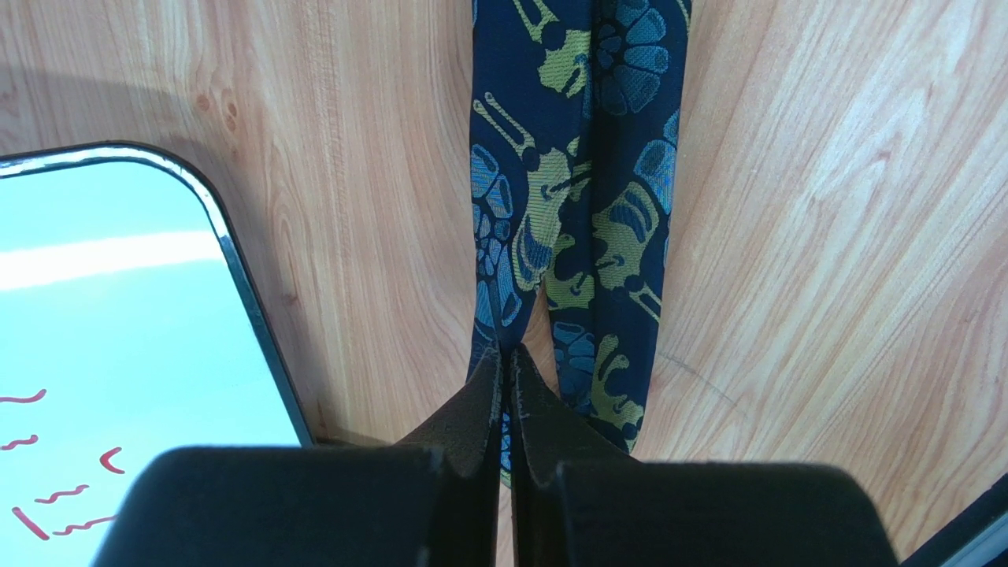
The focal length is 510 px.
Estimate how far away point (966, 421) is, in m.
0.156
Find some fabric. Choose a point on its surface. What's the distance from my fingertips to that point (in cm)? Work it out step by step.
Where the fingertips would meet: pixel (508, 353), depth ≈ 14.9 cm
Fabric: pixel (579, 60), depth ≈ 10.8 cm
Forward = object depth - fingertip depth = 10.8 - 14.9 = -4.1 cm
Right of the fingertips ≈ 1.5 cm
Down from the fingertips ≈ -6.8 cm
Straight-line distance = √(forward² + right² + down²) = √((-4.1)² + 1.5² + (-6.8)²) = 8.1 cm
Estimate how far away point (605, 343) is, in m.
0.164
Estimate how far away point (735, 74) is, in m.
0.123
